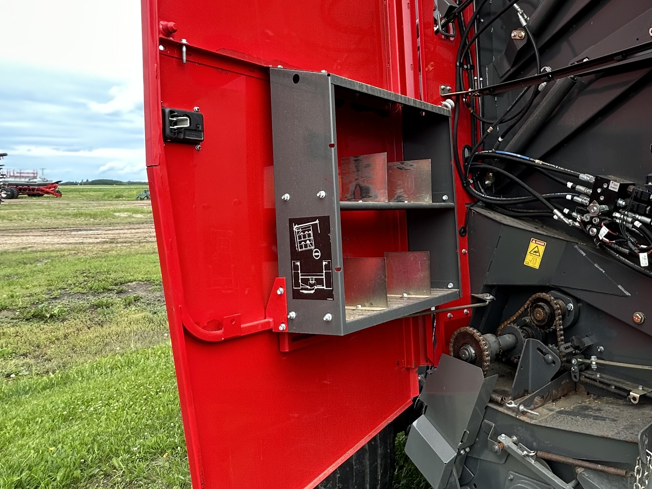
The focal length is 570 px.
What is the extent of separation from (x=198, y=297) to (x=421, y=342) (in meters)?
1.11

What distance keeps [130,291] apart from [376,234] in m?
8.74

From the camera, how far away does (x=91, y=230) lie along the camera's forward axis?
22397mm

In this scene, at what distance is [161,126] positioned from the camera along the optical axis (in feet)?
5.32

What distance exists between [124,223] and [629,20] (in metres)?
25.3

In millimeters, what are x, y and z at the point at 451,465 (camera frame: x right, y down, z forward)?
(502, 854, 2211)

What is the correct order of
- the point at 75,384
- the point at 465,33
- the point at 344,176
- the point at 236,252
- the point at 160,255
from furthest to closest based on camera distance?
the point at 75,384
the point at 465,33
the point at 344,176
the point at 236,252
the point at 160,255

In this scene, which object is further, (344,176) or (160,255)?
(344,176)

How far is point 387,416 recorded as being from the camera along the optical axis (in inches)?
93.7

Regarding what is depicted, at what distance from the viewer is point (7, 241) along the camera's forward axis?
18.3 m

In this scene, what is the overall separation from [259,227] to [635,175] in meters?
1.51

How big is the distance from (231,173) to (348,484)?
4.48 feet

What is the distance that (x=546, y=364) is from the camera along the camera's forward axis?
2.26 m

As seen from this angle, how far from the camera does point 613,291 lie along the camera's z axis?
2.11m

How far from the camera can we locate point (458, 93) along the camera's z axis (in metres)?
2.52

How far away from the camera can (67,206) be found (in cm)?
3737

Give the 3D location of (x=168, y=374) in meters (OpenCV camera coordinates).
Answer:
(-1.28, 1.10, 5.43)

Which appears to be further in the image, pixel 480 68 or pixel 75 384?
pixel 75 384

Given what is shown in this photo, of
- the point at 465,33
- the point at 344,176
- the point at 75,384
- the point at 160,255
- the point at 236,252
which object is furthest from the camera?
the point at 75,384

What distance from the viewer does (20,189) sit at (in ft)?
158

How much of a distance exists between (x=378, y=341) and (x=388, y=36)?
128 cm

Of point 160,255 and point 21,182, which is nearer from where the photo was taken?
point 160,255

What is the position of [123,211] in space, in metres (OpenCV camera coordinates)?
(-10.26, -1.93, 33.19)
